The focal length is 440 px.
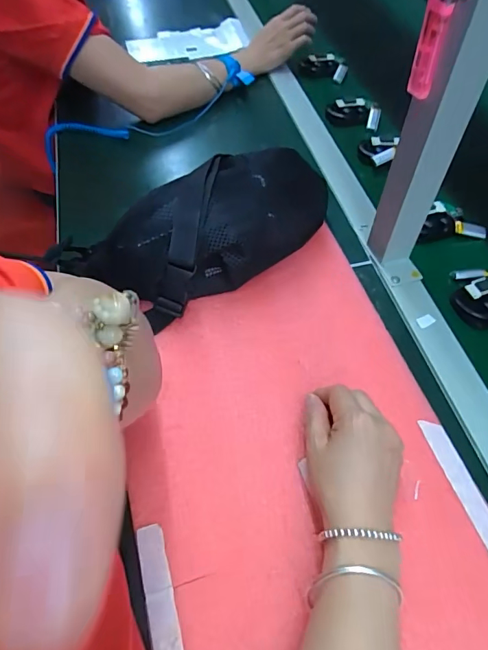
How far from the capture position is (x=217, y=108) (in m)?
0.683

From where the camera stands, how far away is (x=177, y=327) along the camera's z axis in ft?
1.443

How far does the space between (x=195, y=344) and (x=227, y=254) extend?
92mm

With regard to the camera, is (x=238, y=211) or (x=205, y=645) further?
(x=238, y=211)

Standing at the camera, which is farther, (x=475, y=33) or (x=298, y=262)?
(x=298, y=262)

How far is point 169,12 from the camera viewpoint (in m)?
0.977

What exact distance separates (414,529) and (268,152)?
40.1 cm

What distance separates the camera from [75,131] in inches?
24.95

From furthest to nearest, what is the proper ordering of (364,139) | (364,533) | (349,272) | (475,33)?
(364,139)
(349,272)
(475,33)
(364,533)

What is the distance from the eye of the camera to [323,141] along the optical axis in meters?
0.628

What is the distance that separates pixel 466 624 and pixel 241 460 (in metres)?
0.197

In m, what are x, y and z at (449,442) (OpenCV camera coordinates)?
(0.179, 0.102, 0.370)

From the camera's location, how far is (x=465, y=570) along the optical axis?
312 mm

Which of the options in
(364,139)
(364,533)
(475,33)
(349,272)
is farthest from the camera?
(364,139)

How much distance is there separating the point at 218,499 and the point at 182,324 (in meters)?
0.173

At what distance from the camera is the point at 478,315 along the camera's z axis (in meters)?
0.450

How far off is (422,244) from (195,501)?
0.383m

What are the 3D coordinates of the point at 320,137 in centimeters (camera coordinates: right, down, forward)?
(11.2, -27.3, 63.4)

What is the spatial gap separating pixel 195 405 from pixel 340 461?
0.144 m

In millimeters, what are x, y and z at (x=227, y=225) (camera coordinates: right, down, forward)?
(-15, -96, 424)

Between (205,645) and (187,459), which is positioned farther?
(187,459)

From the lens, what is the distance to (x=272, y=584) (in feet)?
1.032

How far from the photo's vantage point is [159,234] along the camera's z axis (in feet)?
1.415
